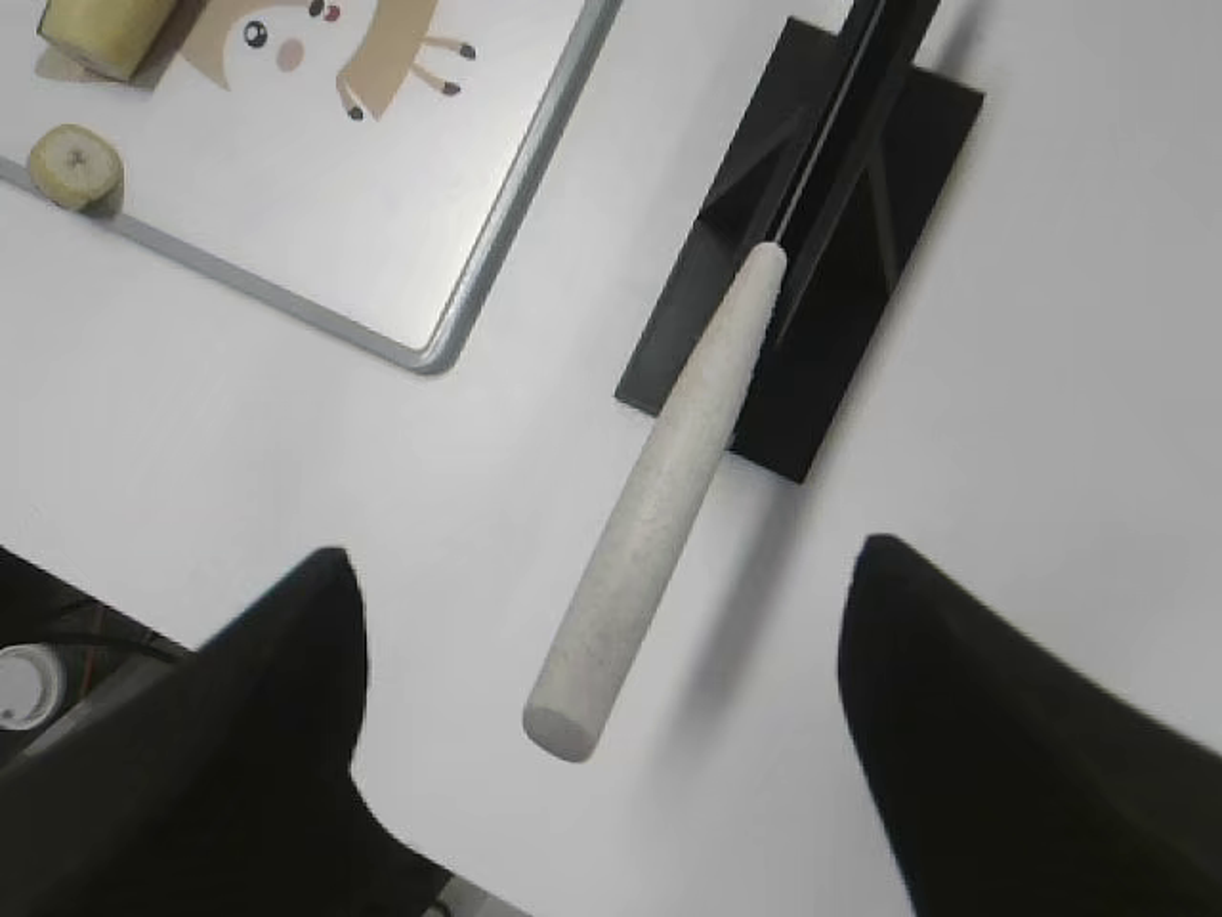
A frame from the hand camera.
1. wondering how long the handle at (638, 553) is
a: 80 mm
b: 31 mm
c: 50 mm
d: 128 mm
d
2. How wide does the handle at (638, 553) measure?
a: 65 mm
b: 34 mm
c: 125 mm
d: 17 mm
d
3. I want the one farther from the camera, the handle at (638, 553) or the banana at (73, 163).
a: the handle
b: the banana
b
